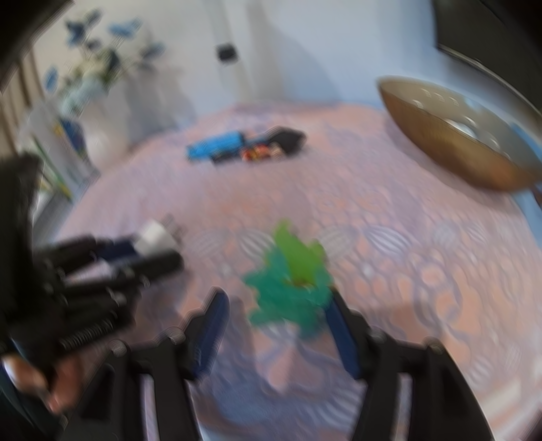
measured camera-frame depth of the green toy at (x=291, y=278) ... 11.4 centimetres
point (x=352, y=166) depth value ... 19.2 centimetres
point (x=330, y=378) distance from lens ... 9.2 centimetres
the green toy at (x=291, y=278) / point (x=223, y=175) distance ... 15.3 centimetres
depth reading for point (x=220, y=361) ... 10.7 centimetres
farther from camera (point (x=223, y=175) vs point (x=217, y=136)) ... point (x=217, y=136)
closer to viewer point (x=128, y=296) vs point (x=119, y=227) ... point (x=128, y=296)
